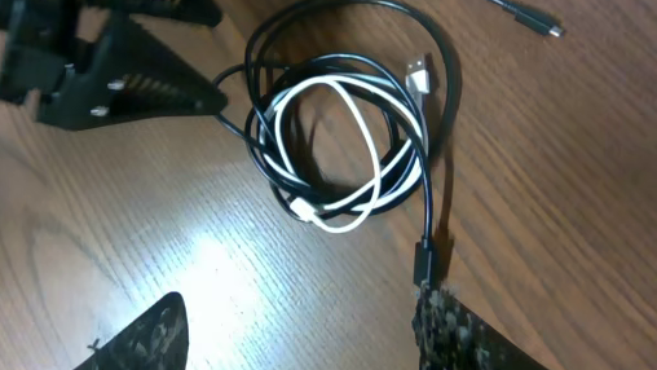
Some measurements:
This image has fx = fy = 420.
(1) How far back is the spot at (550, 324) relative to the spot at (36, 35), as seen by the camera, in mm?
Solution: 110 millimeters
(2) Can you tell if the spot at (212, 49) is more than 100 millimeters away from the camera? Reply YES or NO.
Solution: YES
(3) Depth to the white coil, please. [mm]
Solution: 278 millimeters
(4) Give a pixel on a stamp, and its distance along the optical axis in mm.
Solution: I can't see the stamp here.
